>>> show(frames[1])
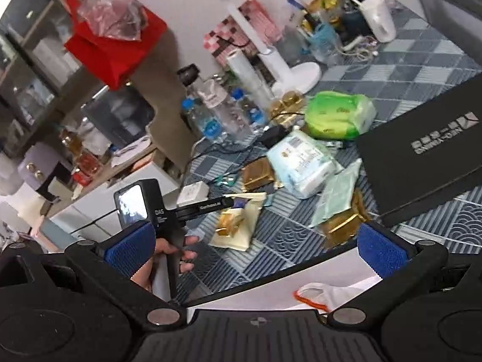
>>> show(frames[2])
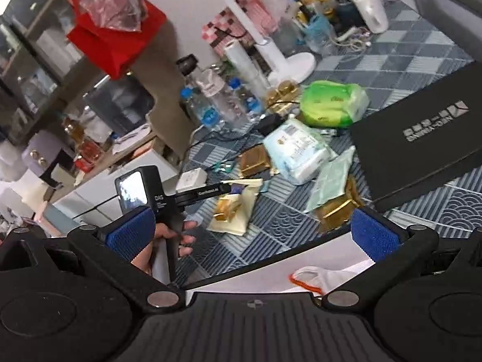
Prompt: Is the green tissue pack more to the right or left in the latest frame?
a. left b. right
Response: b

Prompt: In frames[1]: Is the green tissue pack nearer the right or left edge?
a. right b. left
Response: a

